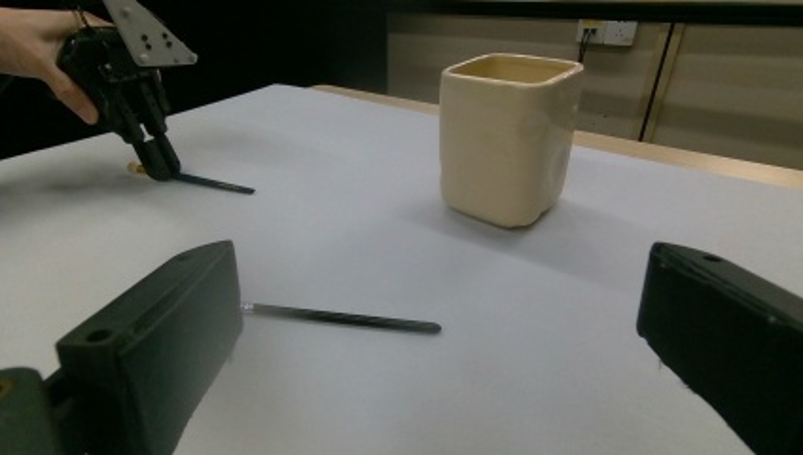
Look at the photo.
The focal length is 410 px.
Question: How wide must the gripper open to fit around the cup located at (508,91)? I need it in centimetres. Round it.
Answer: ~9cm

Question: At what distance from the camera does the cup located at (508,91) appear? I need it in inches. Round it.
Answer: ~10in

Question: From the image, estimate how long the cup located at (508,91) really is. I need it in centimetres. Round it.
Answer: ~13cm

